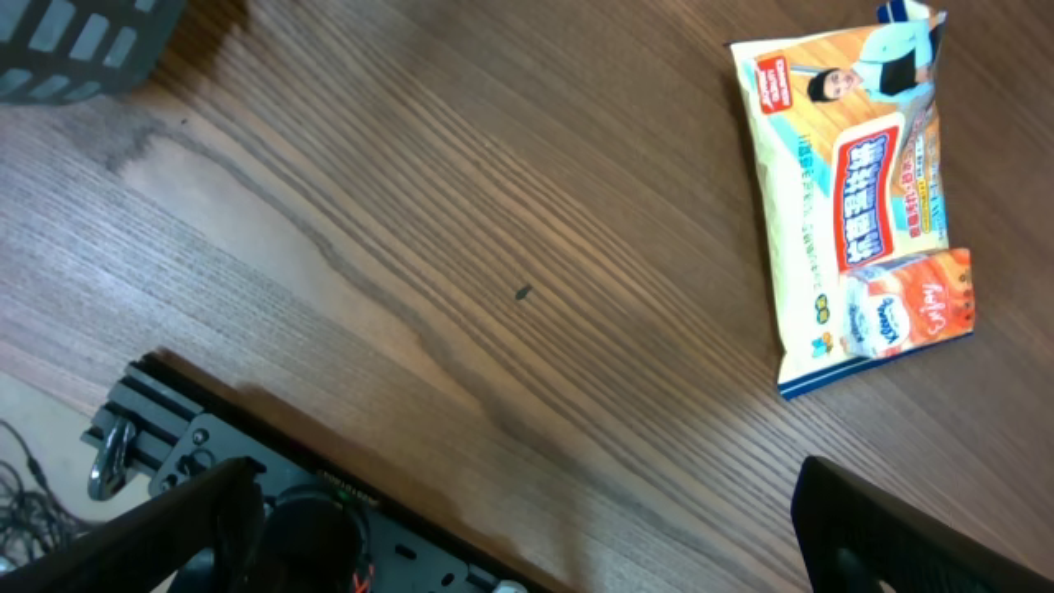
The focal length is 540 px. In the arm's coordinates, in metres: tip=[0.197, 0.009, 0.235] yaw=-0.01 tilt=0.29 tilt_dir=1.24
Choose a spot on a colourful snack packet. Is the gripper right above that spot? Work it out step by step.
Colourful snack packet: pixel (909, 295)
Spot straight below the gripper: (491, 278)
Error right in the picture ~ 0.247 m
Error up in the picture ~ -0.005 m
Picture right, in the arm's axes = (cos(yaw), sin(yaw)) = (cos(-0.01), sin(-0.01)) = (1.000, -0.010)
Picture up, in the arm's axes = (-sin(yaw), cos(yaw)) = (0.010, 1.000)
Move = error right * picture right + error up * picture up = 0.247 * (1.000, -0.010) + (-0.005) * (0.010, 1.000) = (0.247, -0.007) m
New position = tip + move = (0.197, 0.009) + (0.247, -0.007) = (0.444, 0.002) m
Distance to move = sqrt(0.247**2 + (-0.007)**2) = 0.247 m
Lined up (within 0.02 m)? 0.247 >= 0.02, so no
